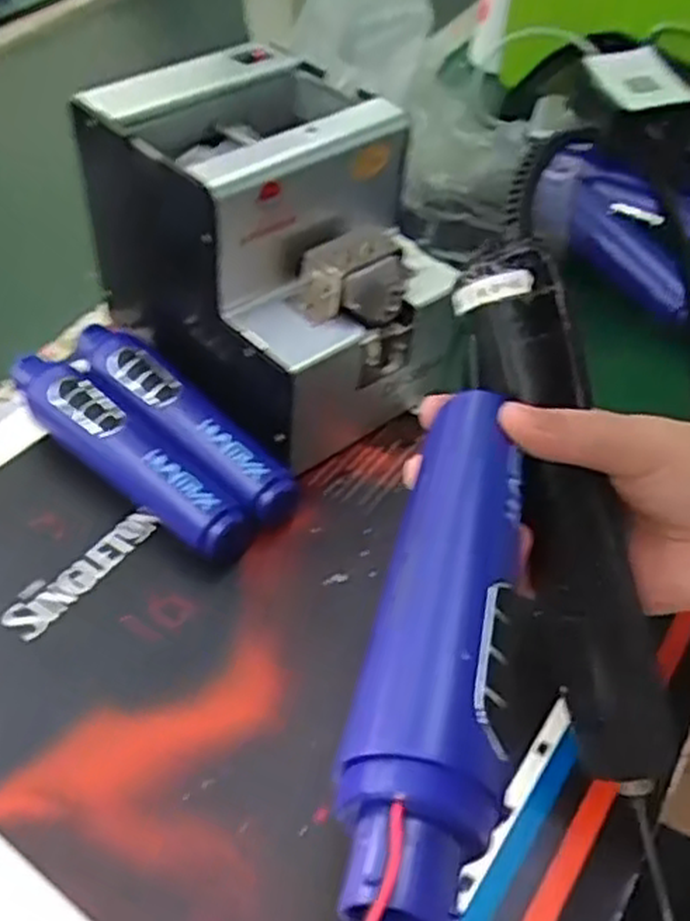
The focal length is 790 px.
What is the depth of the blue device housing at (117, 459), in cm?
41.9
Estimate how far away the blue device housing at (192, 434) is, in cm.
43.8
